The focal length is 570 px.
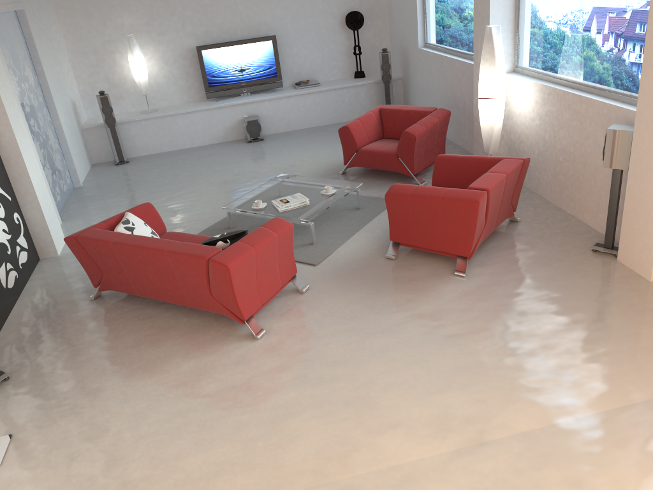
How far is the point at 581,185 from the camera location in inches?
216

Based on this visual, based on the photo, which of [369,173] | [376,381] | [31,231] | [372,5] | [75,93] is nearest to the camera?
[376,381]

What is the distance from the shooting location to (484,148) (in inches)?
254

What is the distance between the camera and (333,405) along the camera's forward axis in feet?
12.0

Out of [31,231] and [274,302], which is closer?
[274,302]

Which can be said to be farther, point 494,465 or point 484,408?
point 484,408

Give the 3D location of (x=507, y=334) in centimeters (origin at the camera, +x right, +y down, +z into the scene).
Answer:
(131, 65, 410)

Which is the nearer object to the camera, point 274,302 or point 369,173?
point 274,302

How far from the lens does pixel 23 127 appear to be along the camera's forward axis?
234 inches

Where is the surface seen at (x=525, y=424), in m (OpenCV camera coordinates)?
(1.17, 1.05, 3.32)

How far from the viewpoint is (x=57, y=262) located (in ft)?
20.1

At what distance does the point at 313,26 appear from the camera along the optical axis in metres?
9.92

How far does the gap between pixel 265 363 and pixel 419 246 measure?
6.17 feet

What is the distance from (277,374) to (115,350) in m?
1.42

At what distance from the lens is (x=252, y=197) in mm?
6384

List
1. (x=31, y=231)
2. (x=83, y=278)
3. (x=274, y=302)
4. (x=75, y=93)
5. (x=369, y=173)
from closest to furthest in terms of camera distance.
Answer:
(x=274, y=302) → (x=83, y=278) → (x=31, y=231) → (x=369, y=173) → (x=75, y=93)

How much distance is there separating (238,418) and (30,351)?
2108 millimetres

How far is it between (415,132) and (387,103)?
3325mm

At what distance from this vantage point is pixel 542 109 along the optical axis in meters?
5.88

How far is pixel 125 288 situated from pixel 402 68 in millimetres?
6802

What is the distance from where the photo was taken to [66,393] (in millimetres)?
4062

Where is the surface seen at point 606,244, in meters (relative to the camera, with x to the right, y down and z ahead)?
(2.45, -0.01, 4.95)

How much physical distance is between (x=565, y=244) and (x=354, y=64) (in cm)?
634
